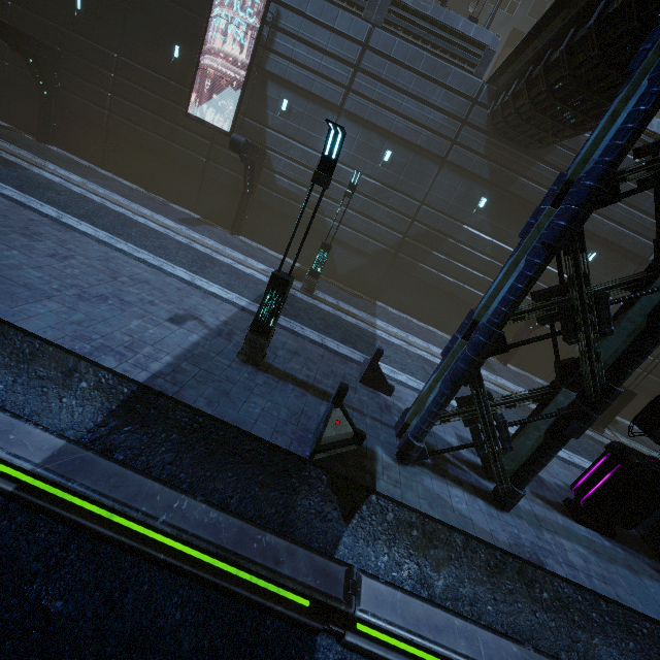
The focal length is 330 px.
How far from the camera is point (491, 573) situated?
21.6 feet

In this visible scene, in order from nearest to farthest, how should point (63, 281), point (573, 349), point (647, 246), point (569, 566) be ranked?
point (569, 566), point (63, 281), point (647, 246), point (573, 349)

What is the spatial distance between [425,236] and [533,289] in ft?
22.5

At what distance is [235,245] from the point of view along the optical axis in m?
17.5

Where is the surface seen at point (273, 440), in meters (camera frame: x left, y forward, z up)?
(1.12, 6.55, -2.20)

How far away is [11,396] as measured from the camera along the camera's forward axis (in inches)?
235

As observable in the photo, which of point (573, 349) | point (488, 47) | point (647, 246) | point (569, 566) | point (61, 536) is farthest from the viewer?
point (573, 349)

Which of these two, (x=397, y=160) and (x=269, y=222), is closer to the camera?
(x=397, y=160)

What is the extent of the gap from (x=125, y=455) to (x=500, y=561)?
756 centimetres

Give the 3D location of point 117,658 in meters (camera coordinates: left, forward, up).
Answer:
(2.55, 3.95, -3.93)

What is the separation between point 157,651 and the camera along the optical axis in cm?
414

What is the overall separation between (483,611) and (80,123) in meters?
27.5

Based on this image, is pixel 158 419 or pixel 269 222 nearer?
pixel 158 419

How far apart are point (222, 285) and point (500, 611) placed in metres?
11.7

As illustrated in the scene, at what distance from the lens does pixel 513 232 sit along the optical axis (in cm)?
1806

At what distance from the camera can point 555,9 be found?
10.2 metres

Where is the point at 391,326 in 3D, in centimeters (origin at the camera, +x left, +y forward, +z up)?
(-313, 1683, 18)

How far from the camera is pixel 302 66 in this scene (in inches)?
655

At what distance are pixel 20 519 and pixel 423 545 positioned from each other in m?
6.70

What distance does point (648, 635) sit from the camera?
6730mm

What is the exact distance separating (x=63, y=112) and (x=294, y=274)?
1655 centimetres

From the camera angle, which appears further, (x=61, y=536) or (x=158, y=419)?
(x=158, y=419)

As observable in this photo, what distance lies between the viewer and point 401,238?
18734 millimetres
